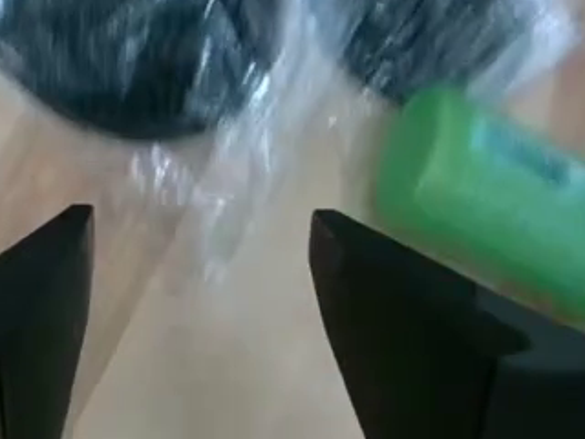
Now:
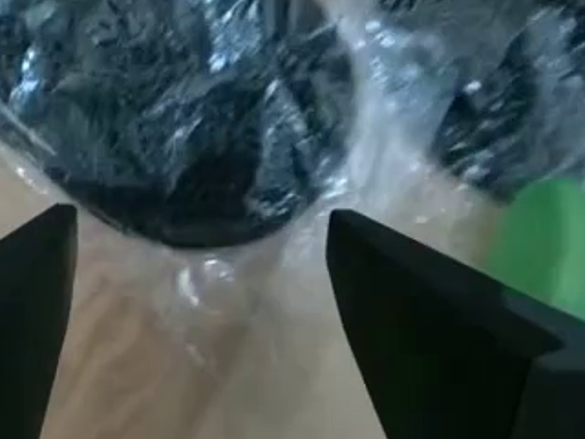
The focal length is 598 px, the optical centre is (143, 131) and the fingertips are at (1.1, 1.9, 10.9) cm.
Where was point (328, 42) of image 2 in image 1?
out of view
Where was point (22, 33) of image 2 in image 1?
out of view
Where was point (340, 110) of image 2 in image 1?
[266, 25]
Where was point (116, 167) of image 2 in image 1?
[77, 73]
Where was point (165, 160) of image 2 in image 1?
[119, 67]
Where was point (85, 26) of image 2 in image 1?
out of view
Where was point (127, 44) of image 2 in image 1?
out of view
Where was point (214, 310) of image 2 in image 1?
[159, 190]
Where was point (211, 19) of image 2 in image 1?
out of view
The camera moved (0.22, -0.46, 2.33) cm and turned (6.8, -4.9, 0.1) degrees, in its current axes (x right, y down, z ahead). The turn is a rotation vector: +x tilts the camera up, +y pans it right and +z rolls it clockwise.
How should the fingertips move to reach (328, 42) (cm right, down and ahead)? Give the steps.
In image 1: out of view, so can't triangulate
Depth ≈ 14.2 cm
Right of the camera = (x - centre x) × depth / focal length = (328 - 143) × 14.2 / 598 = 4.4 cm
Down from the camera = (y - centre y) × depth / focal length = (42 - 131) × 14.2 / 598 = -2.1 cm
Offset = (right, down, depth) - fingertips = (4.4, -2.1, 14.2) - (1.1, 1.9, 10.9) = (3.3, -4.0, 3.3) cm
Is that point where the fingertips would close? no
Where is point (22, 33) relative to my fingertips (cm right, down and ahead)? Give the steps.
In image 1: out of view, so can't triangulate
Depth ≈ 13.2 cm
Right of the camera = (x - centre x) × depth / focal length = (22 - 143) × 13.2 / 598 = -2.7 cm
Down from the camera = (y - centre y) × depth / focal length = (33 - 131) × 13.2 / 598 = -2.2 cm
Offset = (right, down, depth) - fingertips = (-2.7, -2.2, 13.2) - (1.1, 1.9, 10.9) = (-3.8, -4.1, 2.3) cm
Is that point where the fingertips would close? no
